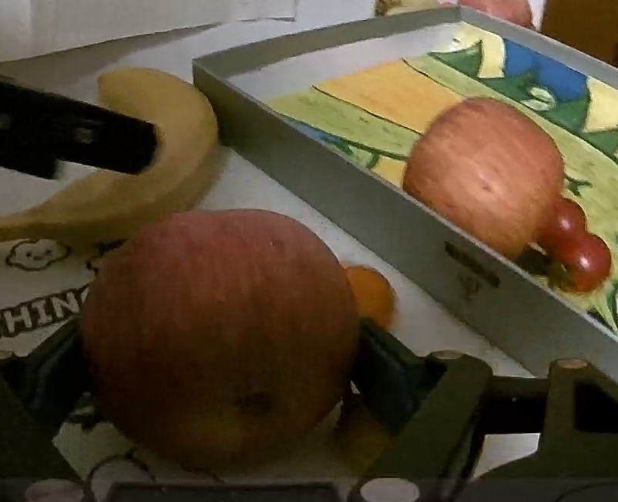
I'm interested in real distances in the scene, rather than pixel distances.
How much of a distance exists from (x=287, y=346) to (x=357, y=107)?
0.802ft

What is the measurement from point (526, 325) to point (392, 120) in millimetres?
175

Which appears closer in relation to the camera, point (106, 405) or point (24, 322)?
point (106, 405)

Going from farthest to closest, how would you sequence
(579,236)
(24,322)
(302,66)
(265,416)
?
1. (302,66)
2. (579,236)
3. (24,322)
4. (265,416)

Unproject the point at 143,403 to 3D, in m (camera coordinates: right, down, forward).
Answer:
(-0.032, 0.031, 0.108)

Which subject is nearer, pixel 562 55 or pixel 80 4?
pixel 80 4

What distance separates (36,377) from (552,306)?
0.472ft

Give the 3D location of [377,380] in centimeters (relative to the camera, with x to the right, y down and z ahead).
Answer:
(1.4, 2.7, 11.5)

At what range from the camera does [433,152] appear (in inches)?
7.75

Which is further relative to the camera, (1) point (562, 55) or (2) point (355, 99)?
(1) point (562, 55)

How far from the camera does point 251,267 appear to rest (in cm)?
11.1

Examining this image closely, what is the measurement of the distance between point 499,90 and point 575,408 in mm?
337

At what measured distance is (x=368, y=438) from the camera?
136 millimetres

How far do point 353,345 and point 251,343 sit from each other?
25 millimetres

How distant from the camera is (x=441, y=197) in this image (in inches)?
7.64

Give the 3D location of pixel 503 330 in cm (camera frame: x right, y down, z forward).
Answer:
(6.8, 2.8, 19.0)

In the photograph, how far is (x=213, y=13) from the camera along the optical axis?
344 millimetres

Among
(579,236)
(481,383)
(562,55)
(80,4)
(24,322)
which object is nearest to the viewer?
(481,383)

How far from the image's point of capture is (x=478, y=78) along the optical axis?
386 millimetres

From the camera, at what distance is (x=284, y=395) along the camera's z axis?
11.2cm

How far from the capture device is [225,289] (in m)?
0.108

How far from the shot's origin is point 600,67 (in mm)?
358

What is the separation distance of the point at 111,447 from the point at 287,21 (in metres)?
0.323
